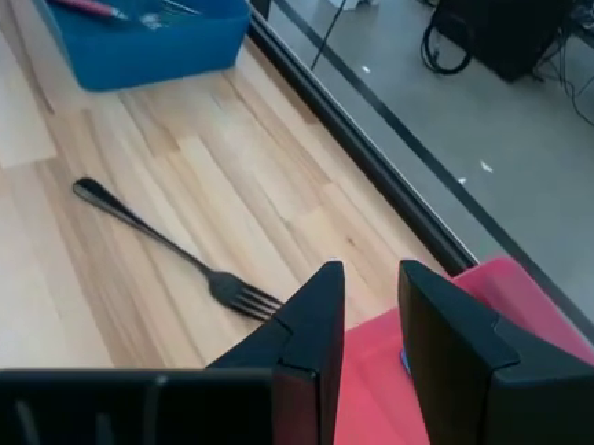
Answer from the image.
gripper lateral delta to the fork at (237, 294) (millimeters)	left 85
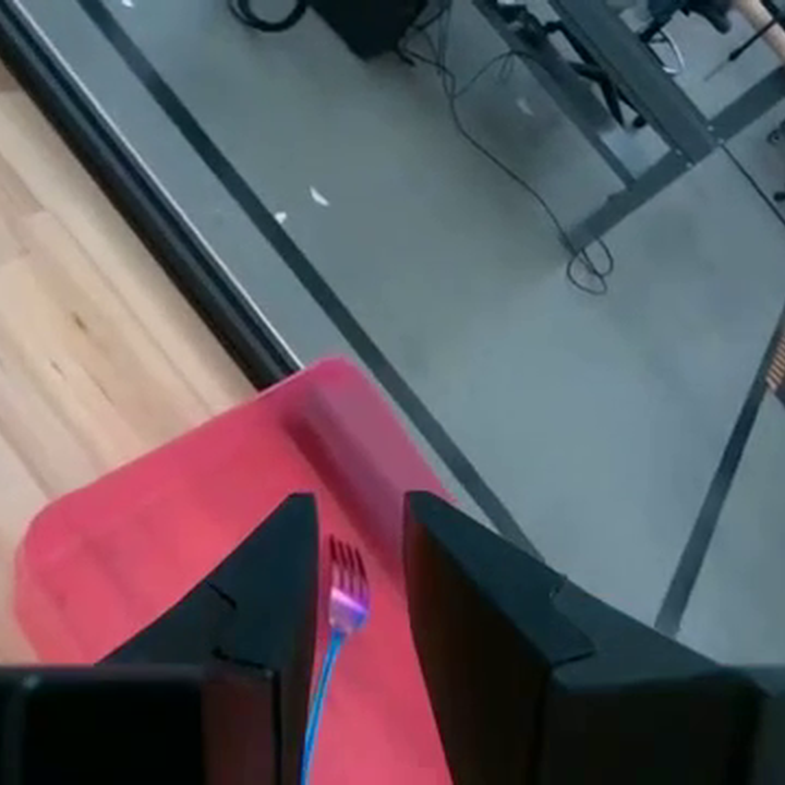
gripper lateral delta to the red tray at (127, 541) (millimeters)	left 89
